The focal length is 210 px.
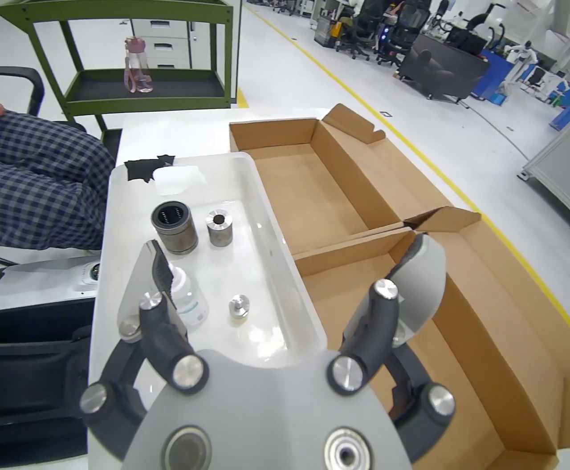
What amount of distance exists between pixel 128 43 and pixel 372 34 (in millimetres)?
4258

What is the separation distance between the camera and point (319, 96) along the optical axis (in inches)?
87.65

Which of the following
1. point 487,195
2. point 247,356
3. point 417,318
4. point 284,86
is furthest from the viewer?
point 284,86

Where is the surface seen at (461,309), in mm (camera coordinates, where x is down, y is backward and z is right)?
(114, -281, 255)

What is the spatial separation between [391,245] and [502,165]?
298.3cm

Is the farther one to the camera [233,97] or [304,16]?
[304,16]

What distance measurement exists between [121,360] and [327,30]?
16.656ft

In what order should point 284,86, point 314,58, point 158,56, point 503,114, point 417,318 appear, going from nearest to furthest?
point 417,318 < point 158,56 < point 284,86 < point 314,58 < point 503,114

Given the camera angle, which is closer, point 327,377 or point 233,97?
point 327,377

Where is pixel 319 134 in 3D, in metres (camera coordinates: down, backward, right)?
(-0.225, -0.504, 0.097)

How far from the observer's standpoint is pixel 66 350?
19.06 inches

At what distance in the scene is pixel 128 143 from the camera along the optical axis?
1.526 ft

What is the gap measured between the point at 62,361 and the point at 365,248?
2.389ft

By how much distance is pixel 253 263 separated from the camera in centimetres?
34.2

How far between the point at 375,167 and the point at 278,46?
375.9 centimetres

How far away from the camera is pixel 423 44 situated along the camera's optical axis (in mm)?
2709

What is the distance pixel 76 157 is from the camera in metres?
0.529

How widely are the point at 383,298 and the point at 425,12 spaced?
494.4cm

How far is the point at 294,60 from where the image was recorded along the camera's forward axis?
111.17 inches

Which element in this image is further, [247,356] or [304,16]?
[304,16]

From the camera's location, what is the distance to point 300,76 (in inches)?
97.97

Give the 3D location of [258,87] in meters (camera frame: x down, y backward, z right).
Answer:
(-1.418, -2.103, -0.213)

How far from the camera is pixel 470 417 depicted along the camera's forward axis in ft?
0.824
